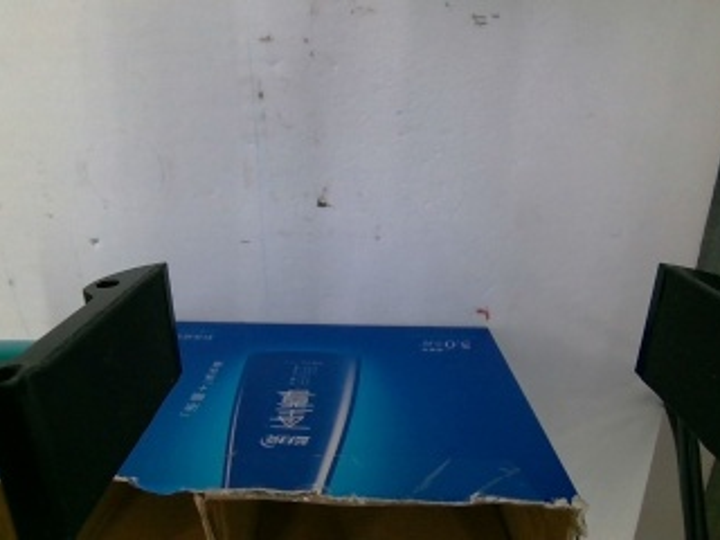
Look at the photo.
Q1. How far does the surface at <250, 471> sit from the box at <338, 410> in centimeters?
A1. 5.7

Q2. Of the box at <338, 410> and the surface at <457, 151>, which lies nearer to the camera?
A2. box at <338, 410>

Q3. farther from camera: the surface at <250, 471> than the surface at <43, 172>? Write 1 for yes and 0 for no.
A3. 0

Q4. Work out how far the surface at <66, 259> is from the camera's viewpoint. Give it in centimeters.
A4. 33.1

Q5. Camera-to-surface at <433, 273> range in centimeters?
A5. 33.5

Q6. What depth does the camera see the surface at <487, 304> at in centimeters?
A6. 34.3

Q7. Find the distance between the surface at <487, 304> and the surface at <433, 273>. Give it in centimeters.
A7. 4.6

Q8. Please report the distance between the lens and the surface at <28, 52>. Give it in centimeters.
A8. 29.2

